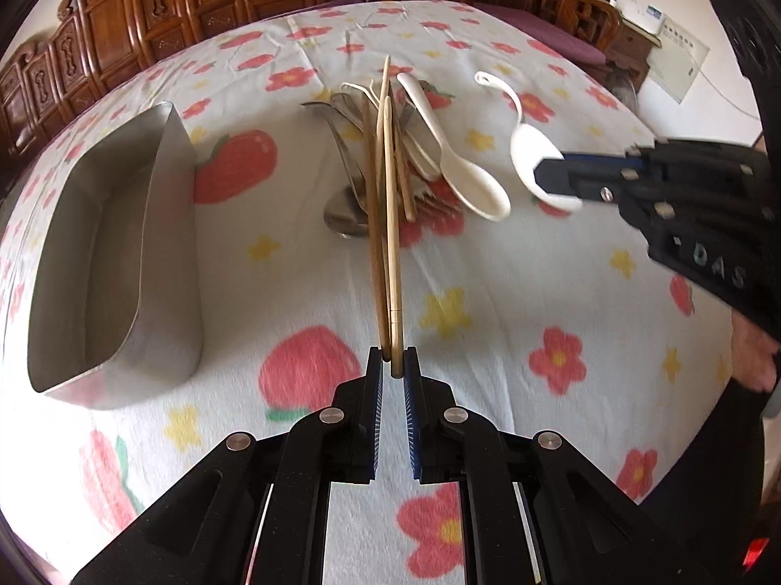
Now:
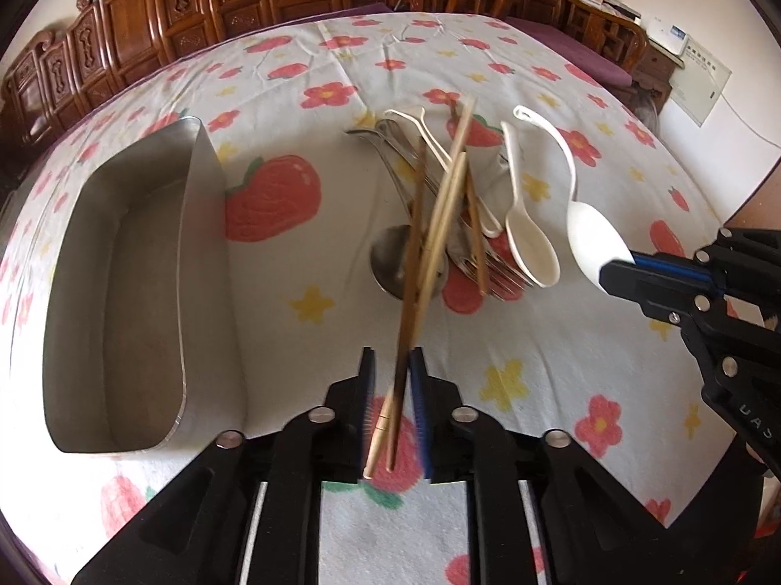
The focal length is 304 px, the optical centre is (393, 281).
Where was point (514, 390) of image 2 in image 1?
[456, 318]
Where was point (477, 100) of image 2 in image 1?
[430, 72]
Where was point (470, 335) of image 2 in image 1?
[408, 265]
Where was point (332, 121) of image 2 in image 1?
[292, 99]
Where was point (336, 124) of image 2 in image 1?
[296, 102]
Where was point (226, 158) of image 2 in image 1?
[198, 139]
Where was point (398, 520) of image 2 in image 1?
hidden
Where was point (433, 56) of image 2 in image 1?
[392, 38]
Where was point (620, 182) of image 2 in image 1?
[574, 136]
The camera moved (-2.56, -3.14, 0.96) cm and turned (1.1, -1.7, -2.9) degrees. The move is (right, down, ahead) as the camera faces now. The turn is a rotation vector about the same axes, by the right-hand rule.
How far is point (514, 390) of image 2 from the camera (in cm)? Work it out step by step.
Match in image 1: (456, 318)
Lens distortion: too large to triangulate
Depth ~ 13.4 cm
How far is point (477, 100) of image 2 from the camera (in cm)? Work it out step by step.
Match in image 1: (430, 72)
Lens distortion: too large to triangulate
Depth ~ 24.9 cm
